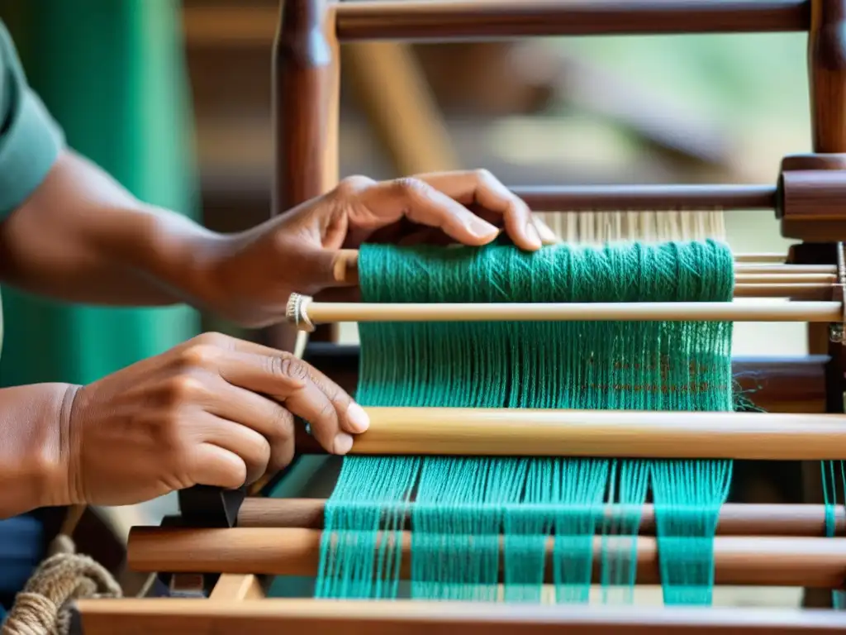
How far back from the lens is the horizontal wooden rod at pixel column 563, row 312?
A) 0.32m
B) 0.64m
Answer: B)
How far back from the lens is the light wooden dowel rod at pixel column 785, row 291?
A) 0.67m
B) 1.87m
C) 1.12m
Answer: A)
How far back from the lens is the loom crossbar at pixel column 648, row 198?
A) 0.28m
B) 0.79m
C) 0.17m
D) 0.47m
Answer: B)
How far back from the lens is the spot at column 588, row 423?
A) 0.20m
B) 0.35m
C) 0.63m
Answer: C)
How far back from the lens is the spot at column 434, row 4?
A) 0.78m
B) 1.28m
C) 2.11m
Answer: A)
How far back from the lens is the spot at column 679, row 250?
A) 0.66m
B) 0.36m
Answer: A)
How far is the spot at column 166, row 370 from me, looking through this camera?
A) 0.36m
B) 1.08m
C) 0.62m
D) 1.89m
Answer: C)
